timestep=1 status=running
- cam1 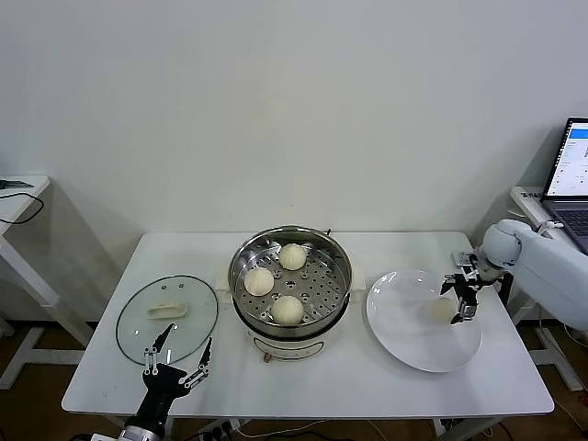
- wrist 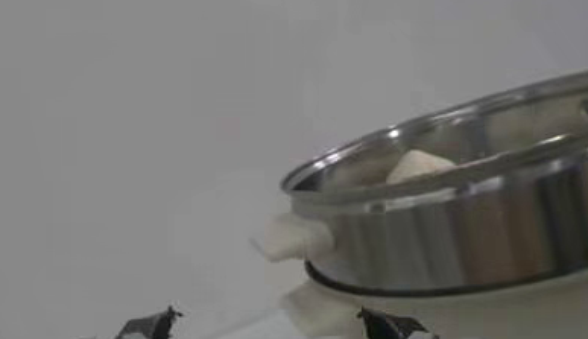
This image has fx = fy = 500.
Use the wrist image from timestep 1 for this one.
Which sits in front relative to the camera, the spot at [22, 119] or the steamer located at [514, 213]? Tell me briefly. The steamer located at [514, 213] is closer.
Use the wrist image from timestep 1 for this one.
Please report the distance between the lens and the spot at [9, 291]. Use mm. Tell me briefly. 608 mm, roughly.
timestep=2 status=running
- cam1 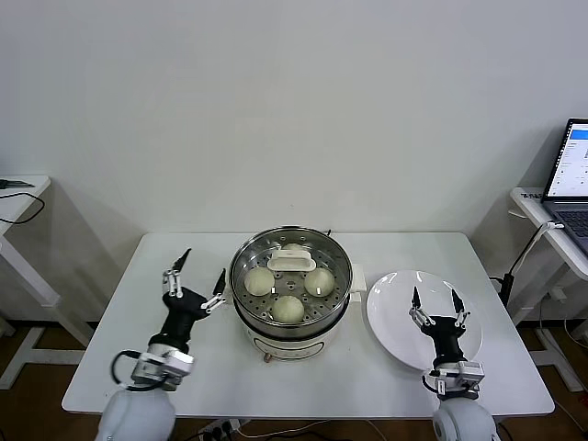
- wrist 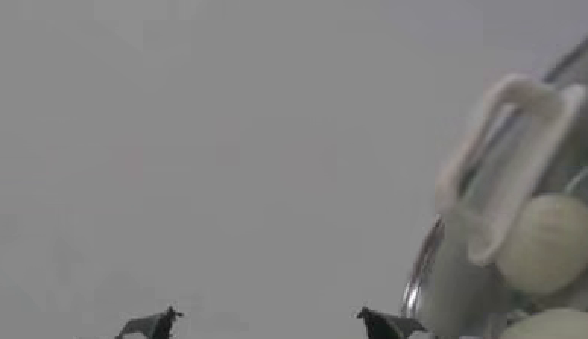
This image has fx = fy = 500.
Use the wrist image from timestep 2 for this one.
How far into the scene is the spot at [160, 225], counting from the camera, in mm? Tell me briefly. 566 mm, roughly.
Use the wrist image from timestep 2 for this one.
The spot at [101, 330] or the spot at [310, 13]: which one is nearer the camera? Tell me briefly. Pretty sure it's the spot at [101, 330].
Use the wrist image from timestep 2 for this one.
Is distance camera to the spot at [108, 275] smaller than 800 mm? yes
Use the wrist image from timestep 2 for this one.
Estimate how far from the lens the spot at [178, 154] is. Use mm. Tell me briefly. Estimated at 579 mm.
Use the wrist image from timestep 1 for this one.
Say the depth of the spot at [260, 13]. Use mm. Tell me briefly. It's 675 mm away.
